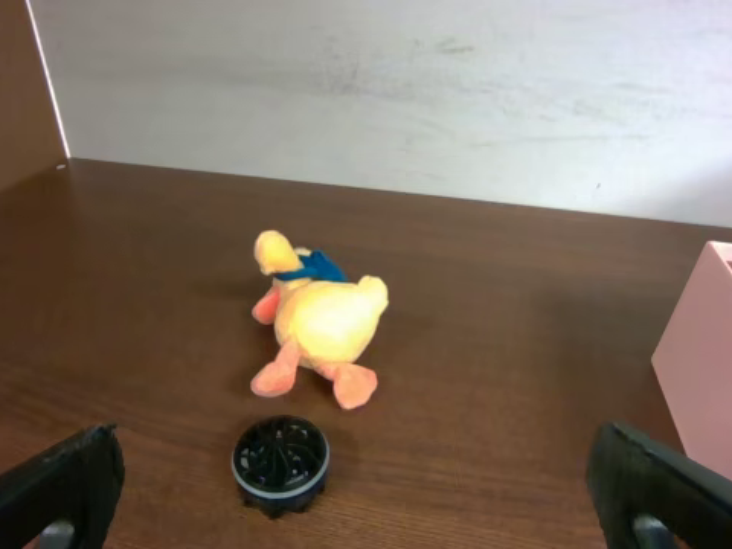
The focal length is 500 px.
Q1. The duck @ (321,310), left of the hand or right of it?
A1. Left.

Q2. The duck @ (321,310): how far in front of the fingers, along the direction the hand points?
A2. 8 inches.

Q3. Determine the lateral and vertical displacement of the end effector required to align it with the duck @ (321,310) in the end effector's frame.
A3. Left by 1 inch, down by 4 inches.

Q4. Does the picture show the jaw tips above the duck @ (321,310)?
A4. No.

